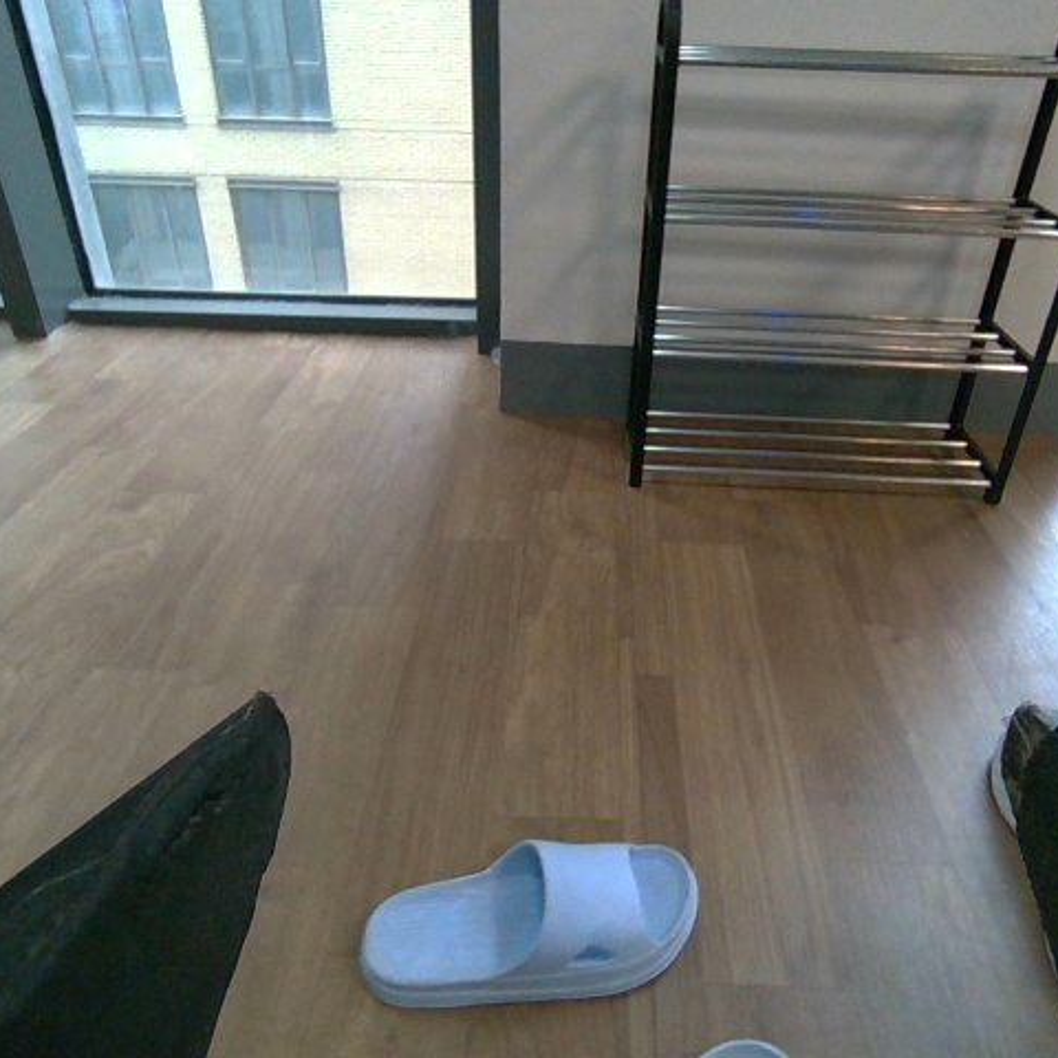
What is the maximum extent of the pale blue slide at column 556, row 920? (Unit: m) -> 0.229 m
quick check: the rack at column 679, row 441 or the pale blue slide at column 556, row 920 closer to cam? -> the pale blue slide
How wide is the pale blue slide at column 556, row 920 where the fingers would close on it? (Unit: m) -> 0.104 m
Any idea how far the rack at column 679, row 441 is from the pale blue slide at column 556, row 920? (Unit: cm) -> 84.0 cm
